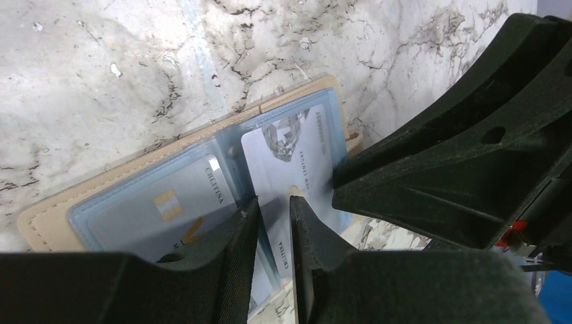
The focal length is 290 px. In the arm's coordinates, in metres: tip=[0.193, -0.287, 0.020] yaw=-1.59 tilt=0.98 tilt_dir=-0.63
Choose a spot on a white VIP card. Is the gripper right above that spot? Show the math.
White VIP card: pixel (160, 219)
Spot straight below the gripper: (272, 201)
Error right in the image ≈ -0.055 m
Error up in the image ≈ 0.001 m
Image right, in the arm's axes = (cos(yaw), sin(yaw)) = (cos(-1.59), sin(-1.59)) = (-0.019, -1.000)
Image up, in the arm's axes = (-sin(yaw), cos(yaw)) = (1.000, -0.019)
Move = error right * image right + error up * image up = -0.055 * (-0.019, -1.000) + 0.001 * (1.000, -0.019) = (0.002, 0.055) m
New position = tip + move = (0.193, -0.287) + (0.002, 0.055) = (0.195, -0.232) m
Distance to move = sqrt(0.002^2 + 0.055^2) = 0.055 m
Lined up (within 0.02 m)? 0.055 >= 0.02, so no
